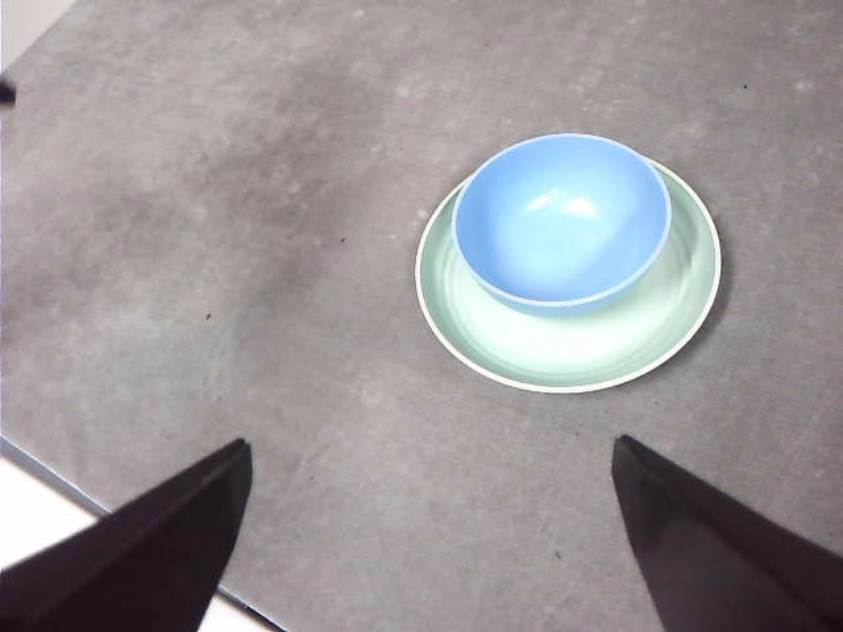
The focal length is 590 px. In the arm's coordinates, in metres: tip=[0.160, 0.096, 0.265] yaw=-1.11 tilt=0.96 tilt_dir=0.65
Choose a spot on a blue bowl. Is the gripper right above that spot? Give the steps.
Blue bowl: pixel (563, 216)
Spot straight below the gripper: (549, 605)
Offset right in the picture ≈ 0.037 m
Offset up in the picture ≈ 0.261 m
Picture right, in the arm's axes = (cos(yaw), sin(yaw)) = (cos(-1.11), sin(-1.11)) = (0.445, -0.896)
Picture up, in the arm's axes = (-sin(yaw), cos(yaw)) = (0.896, 0.445)
Move = offset right × picture right + offset up × picture up = 0.037 × (0.445, -0.896) + 0.261 × (0.896, 0.445) = (0.250, 0.083) m
Target = tip + move = (0.160, 0.096) + (0.250, 0.083) = (0.410, 0.179) m
Length of the move = √(0.250² + 0.083²) = 0.263 m
Lined up (within 0.02 m)? 0.263 ≥ 0.02, so no
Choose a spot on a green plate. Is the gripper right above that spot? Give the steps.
Green plate: pixel (601, 349)
Spot straight below the gripper: (549, 605)
Offset right in the picture ≈ 0.049 m
Offset up in the picture ≈ 0.148 m
Picture right, in the arm's axes = (cos(yaw), sin(yaw)) = (cos(-1.11), sin(-1.11)) = (0.445, -0.896)
Picture up, in the arm's axes = (-sin(yaw), cos(yaw)) = (0.896, 0.445)
Move = offset right × picture right + offset up × picture up = 0.049 × (0.445, -0.896) + 0.148 × (0.896, 0.445) = (0.154, 0.022) m
Target = tip + move = (0.160, 0.096) + (0.154, 0.022) = (0.314, 0.118) m
Length of the move = √(0.154² + 0.022²) = 0.156 m
Lined up (within 0.02 m)? 0.156 ≥ 0.02, so no
